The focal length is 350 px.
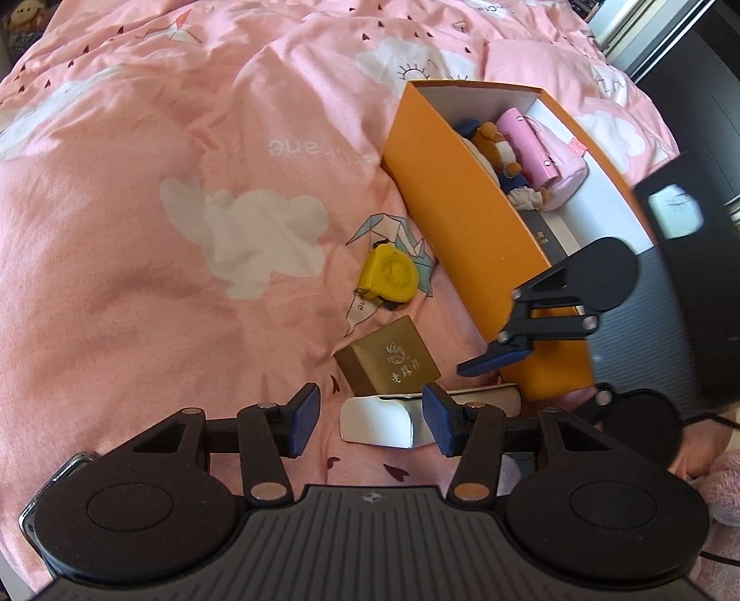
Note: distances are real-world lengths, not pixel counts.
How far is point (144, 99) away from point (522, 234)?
1.063 ft

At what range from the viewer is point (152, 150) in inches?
7.77

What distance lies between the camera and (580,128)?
314 millimetres

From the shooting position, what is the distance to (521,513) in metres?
0.051

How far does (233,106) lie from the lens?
0.912 feet

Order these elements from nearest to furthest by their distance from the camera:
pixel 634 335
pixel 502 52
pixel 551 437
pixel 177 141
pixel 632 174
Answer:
pixel 551 437 < pixel 634 335 < pixel 177 141 < pixel 632 174 < pixel 502 52

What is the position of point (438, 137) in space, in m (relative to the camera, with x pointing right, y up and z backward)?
(0.055, 0.142, -0.259)

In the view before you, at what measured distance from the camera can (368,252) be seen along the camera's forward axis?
0.307 meters

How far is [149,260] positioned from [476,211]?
231mm

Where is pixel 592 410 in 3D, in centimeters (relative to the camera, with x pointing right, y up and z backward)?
(10.4, -4.8, -13.3)

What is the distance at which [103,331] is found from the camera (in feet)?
0.414

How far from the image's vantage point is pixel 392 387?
9.79 inches

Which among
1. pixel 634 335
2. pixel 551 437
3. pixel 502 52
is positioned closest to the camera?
pixel 551 437

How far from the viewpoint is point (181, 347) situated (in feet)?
0.513

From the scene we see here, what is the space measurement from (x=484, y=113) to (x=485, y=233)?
7.60 inches

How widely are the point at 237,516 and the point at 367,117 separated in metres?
0.378

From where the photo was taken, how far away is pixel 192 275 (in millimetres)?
190

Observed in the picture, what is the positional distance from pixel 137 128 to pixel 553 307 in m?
0.318

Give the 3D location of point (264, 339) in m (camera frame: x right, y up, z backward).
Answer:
(-0.073, -0.021, -0.226)

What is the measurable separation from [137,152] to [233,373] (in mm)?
172

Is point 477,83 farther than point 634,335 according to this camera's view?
Yes

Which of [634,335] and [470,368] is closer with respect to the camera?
[634,335]

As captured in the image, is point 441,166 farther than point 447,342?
No
